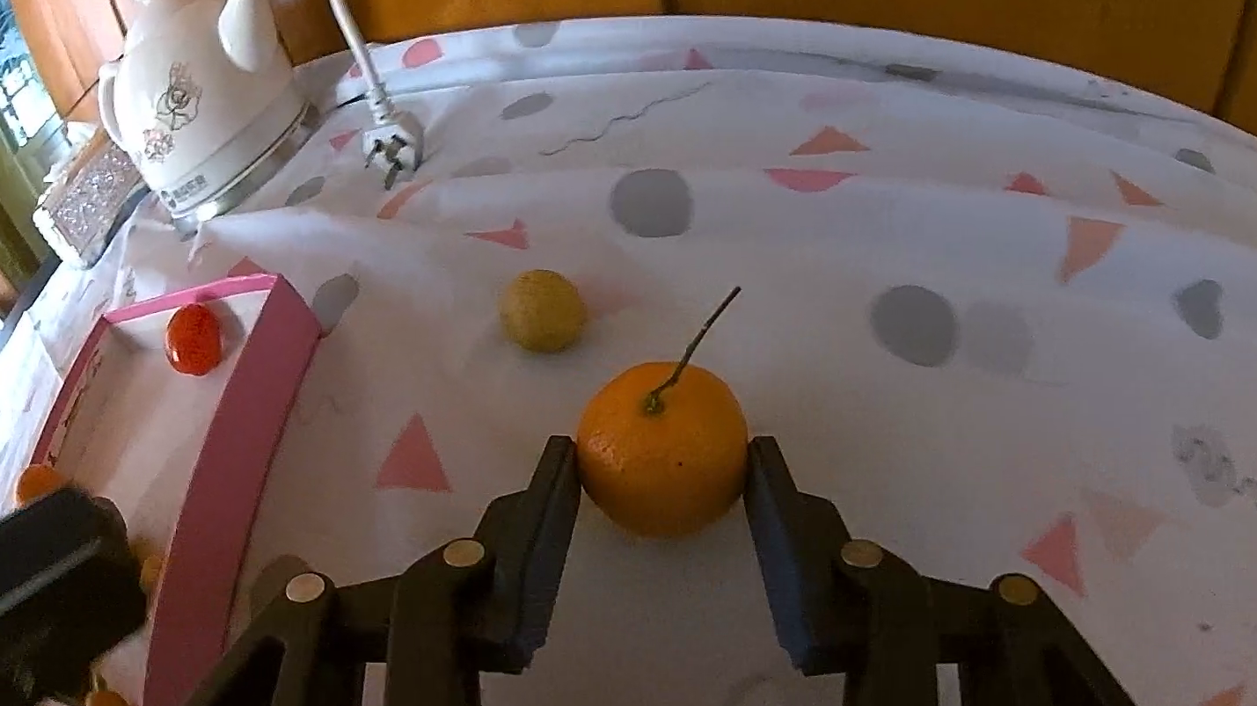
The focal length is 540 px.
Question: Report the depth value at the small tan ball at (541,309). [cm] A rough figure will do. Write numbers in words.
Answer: Sixteen centimetres.

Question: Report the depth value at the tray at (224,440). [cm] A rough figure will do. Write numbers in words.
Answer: Twelve centimetres.

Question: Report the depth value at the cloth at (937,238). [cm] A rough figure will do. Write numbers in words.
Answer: Seventeen centimetres.

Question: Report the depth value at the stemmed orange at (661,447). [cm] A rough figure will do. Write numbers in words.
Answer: Ten centimetres.

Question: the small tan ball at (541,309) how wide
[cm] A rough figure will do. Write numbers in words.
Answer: Three centimetres.

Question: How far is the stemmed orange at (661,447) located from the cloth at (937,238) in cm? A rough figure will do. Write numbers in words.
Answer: Twelve centimetres.

